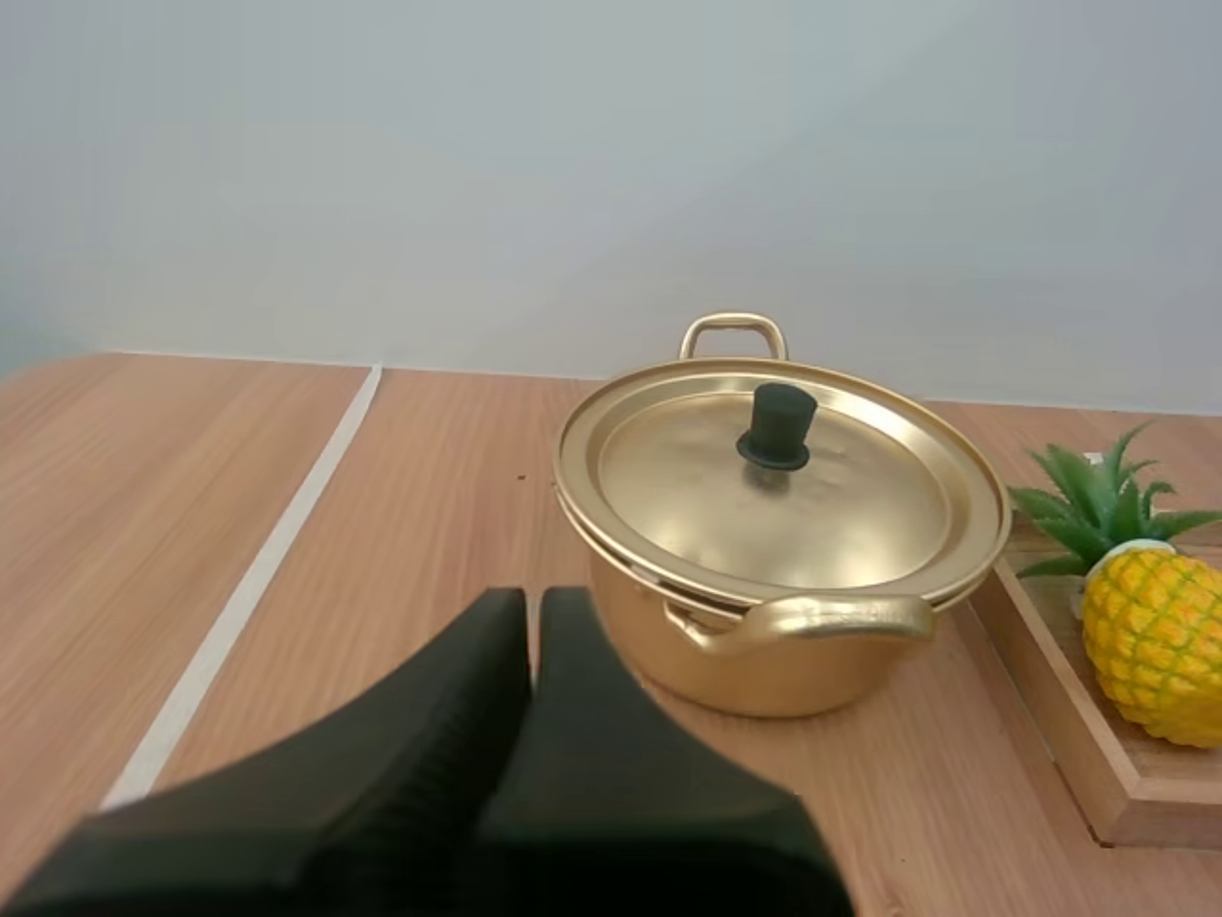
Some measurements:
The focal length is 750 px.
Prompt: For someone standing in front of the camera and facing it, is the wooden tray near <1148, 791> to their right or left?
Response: Left

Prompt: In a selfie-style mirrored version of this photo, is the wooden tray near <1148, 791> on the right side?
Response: No

